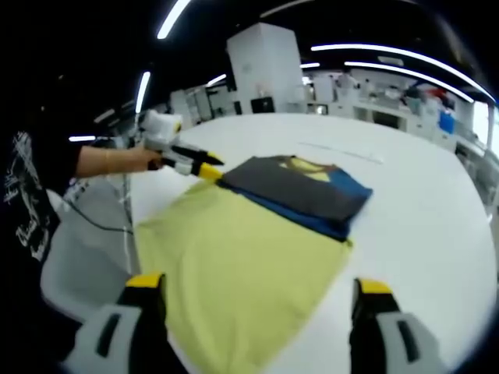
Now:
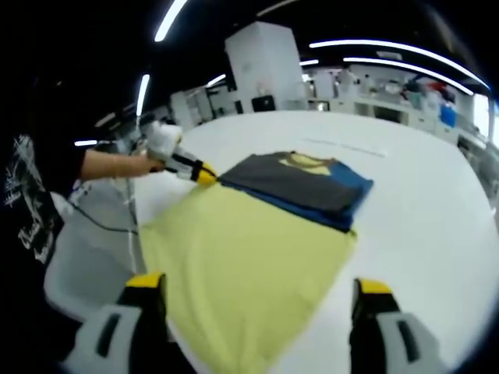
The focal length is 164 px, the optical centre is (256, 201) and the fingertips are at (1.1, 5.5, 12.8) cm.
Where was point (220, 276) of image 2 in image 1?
[213, 280]
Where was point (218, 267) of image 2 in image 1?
[212, 270]
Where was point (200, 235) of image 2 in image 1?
[196, 237]
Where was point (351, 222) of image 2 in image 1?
[348, 232]
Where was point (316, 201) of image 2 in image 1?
[315, 208]
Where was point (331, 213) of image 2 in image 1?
[328, 222]
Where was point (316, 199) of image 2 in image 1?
[314, 206]
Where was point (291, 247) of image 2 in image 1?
[286, 254]
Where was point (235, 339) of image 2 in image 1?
[226, 343]
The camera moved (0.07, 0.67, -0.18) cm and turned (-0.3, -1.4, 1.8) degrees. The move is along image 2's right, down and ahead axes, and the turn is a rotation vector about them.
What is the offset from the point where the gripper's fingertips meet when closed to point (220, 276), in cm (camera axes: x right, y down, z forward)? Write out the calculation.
Same point in image 1: (213, 280)
Lens distortion: too large to triangulate
Estimated depth: about 19.2 cm
Right of the camera: about -4.7 cm
Down from the camera: about 9.7 cm
Offset = (right, down, depth) - fingertips = (-4.7, 9.7, 19.2) - (1.1, 5.5, 12.8) = (-5.8, 4.2, 6.4) cm
Would closing now pinch that exact spot? no
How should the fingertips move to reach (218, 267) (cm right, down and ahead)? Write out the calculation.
Same point in image 1: (212, 270)
Lens distortion: small
Corrected for the turn = (212, 270) rotated by (0.3, 1.4, -1.8) degrees = (219, 270)
Parallax in y = 270 - 267 = 3 px, too small to triangulate
Estimated depth: about 20.4 cm
Right of the camera: about -5.1 cm
Down from the camera: about 8.9 cm
Offset = (right, down, depth) - fingertips = (-5.1, 8.9, 20.4) - (1.1, 5.5, 12.8) = (-6.2, 3.4, 7.6) cm
Would closing now pinch that exact spot? no
